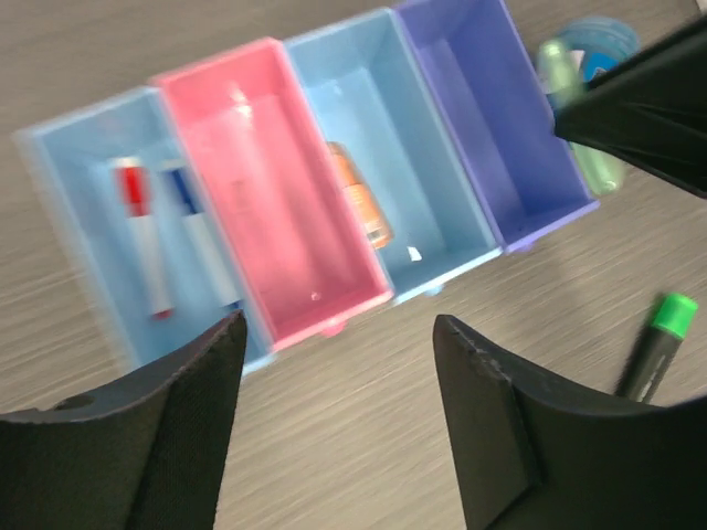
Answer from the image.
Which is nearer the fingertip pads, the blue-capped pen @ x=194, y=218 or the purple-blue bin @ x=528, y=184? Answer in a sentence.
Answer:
Closer one's the blue-capped pen.
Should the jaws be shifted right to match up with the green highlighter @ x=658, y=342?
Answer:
yes
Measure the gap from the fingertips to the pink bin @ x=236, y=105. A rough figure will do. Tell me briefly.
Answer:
approx 227 millimetres
